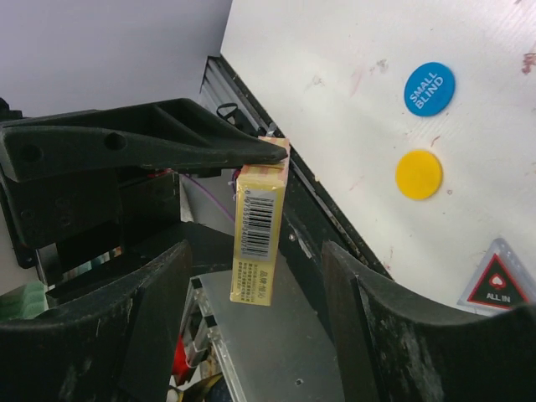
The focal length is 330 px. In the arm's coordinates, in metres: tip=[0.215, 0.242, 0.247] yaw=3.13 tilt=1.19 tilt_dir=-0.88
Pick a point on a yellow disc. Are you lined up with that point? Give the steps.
Yellow disc: pixel (420, 172)
Going straight down, the gripper lands at: (263, 245)
Error right in the image ≈ -0.073 m (measured parallel to the ground, though from here the point appears right of the landing spot)
Error up in the image ≈ 0.032 m
Image right, in the arm's axes = (cos(yaw), sin(yaw)) = (cos(3.13), sin(3.13)) = (-1.000, 0.012)
Image up, in the arm's axes = (-sin(yaw), cos(yaw)) = (-0.012, -1.000)
Move = error right · image right + error up · image up = -0.073 · (-1.000, 0.012) + 0.032 · (-0.012, -1.000) = (0.073, -0.033) m
Target = tip + move = (0.215, 0.242) + (0.073, -0.033) = (0.288, 0.209) m
Distance to move = √(0.073² + (-0.033)²) = 0.080 m
Lined up (within 0.02 m)? 0.080 ≥ 0.02, so no
